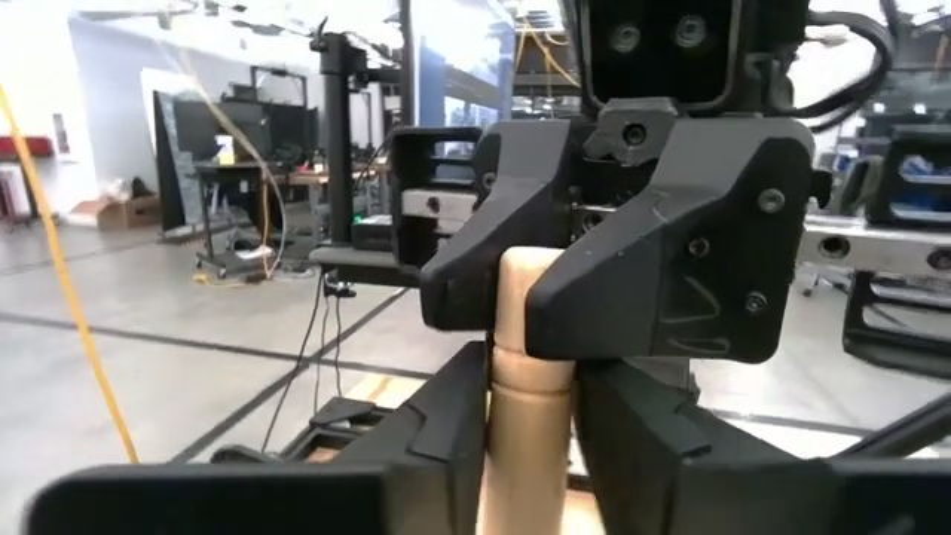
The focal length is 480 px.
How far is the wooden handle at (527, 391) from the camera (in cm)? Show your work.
True span ≈ 1.5 cm
Opposite edges: (492, 390), (569, 394)
Span in the image = √((569 - 492)² + (394 - 390)²) = 77 px
Distance = focal length · true span / span in the image = 480 · 1.5 / 77 = 9.4 cm
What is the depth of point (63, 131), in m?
5.13
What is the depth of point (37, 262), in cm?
419.3
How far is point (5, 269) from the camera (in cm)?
394.6
